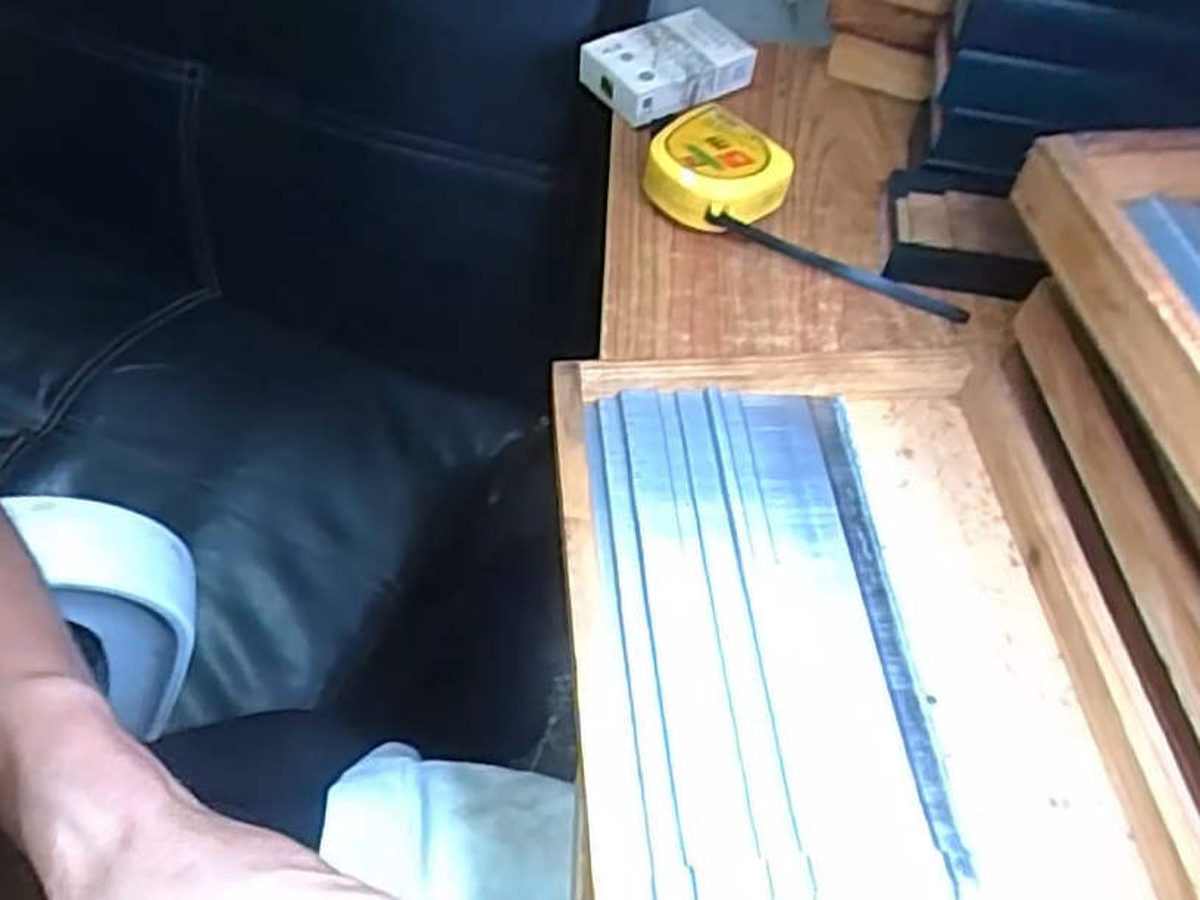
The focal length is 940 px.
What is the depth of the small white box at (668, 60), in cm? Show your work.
Edges: (592, 94), (744, 40)
Actual size ≈ 9.6 cm
Apparent size = √((744 − 592)² + (94 − 40)²) = 161 px
Depth = focal length × actual size / apparent size = 940 × 9.6 / 161 = 56.0 cm
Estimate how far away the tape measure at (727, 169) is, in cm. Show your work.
Edges: (655, 133), (773, 212)
Actual size ≈ 7.5 cm
Apparent size = √((773 − 655)² + (212 − 133)²) = 142 px
Depth = focal length × actual size / apparent size = 940 × 7.5 / 142 = 49.6 cm
